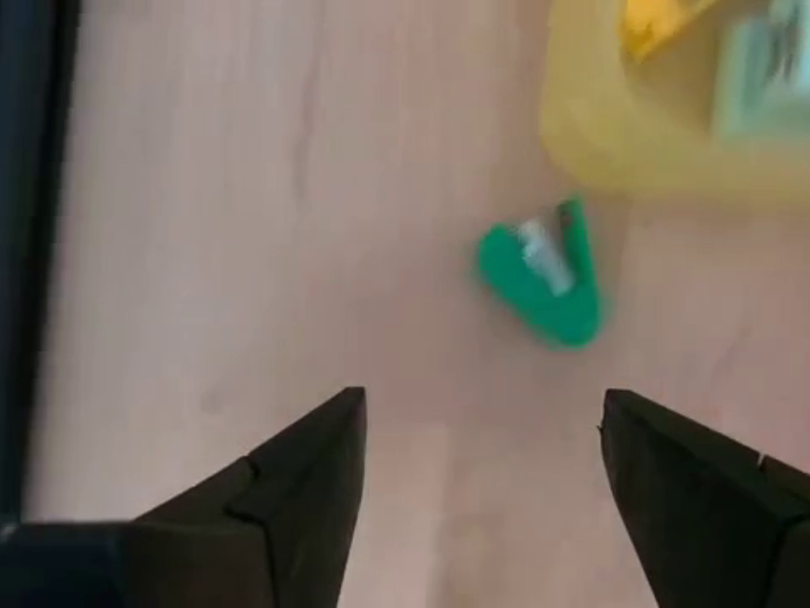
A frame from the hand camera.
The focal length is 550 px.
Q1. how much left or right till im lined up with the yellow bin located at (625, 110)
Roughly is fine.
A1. Right by 43 mm.

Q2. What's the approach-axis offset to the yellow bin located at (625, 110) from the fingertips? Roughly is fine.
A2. About 62 mm.

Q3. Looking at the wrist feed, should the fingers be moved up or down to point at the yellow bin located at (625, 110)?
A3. Up.

